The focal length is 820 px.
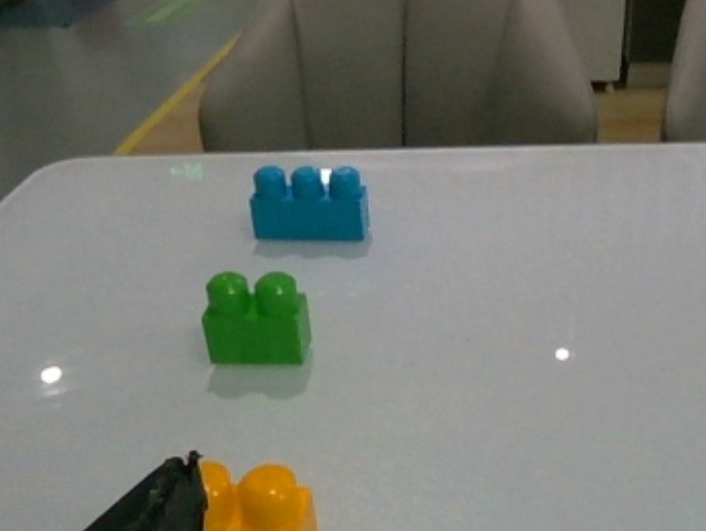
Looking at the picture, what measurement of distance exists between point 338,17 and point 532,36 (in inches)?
9.48

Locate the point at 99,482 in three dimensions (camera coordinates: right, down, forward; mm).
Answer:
(-141, 122, 477)

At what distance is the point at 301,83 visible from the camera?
3.434 feet

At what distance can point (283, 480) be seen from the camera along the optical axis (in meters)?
0.384

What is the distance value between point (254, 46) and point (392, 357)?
0.577 m

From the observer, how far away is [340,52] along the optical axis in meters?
1.035

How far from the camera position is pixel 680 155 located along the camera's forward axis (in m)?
0.828

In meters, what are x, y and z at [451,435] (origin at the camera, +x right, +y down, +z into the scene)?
(0.059, 0.100, 0.482)

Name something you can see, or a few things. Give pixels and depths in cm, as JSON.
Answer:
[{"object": "yellow block", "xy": [258, 525], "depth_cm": 37.9}]

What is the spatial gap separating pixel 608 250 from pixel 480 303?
137mm

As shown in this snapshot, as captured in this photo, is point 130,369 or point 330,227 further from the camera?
point 330,227

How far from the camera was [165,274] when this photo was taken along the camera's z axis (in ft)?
2.246

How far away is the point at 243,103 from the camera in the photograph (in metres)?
0.999

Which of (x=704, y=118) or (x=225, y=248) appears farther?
(x=704, y=118)

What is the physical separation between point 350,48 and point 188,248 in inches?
16.73

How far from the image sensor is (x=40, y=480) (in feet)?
1.595

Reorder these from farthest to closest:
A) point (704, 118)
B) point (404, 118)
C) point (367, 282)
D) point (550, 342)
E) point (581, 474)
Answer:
point (404, 118), point (704, 118), point (367, 282), point (550, 342), point (581, 474)

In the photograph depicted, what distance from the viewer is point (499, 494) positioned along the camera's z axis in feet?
1.430
